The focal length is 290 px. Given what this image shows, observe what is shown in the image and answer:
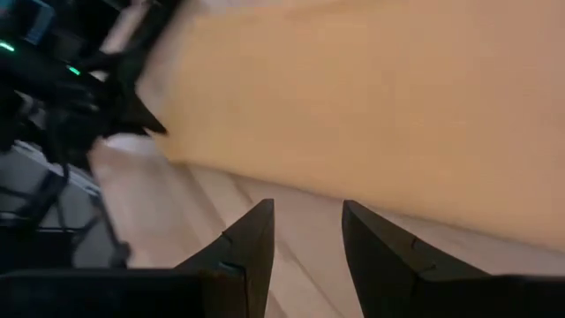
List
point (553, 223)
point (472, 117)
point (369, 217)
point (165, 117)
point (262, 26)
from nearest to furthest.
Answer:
point (369, 217) → point (553, 223) → point (472, 117) → point (262, 26) → point (165, 117)

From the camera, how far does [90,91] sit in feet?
1.136

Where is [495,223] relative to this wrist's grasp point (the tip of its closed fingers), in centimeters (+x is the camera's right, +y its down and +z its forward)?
(14.8, 2.8, 10.2)

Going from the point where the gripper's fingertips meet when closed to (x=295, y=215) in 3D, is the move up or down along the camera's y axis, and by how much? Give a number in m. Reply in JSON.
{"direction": "down", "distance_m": 0.039}

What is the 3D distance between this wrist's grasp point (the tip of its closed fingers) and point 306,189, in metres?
0.192

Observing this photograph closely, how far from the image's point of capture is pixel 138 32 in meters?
0.542

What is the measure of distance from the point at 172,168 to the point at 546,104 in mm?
427

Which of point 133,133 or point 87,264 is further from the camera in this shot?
point 87,264

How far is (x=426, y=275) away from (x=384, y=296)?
0.019 meters

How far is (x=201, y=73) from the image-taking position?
0.439 meters

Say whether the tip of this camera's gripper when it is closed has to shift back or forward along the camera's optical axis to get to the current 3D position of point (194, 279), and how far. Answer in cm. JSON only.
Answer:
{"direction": "back", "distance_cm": 7.5}

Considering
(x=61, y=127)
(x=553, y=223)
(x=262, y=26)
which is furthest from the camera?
(x=262, y=26)

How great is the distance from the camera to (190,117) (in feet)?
1.410

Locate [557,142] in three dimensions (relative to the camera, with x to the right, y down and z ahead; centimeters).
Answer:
(19.7, -1.3, 20.2)

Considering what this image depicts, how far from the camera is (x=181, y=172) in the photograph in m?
0.414

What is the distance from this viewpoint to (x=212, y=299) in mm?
38

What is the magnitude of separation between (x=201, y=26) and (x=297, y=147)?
0.966 ft

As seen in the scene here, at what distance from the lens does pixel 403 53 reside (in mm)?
276

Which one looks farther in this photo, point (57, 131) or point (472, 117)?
point (57, 131)

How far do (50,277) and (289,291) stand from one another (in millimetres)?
281

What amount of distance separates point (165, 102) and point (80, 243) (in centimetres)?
218.3

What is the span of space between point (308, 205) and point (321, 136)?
74 millimetres

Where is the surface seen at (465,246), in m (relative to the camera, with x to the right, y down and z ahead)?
(0.141, 0.067, 0.218)

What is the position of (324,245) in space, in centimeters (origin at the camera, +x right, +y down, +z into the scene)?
(4.0, 8.2, 27.7)

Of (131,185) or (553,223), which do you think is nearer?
(553,223)

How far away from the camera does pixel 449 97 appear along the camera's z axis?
0.806 ft

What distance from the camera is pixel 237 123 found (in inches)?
14.75
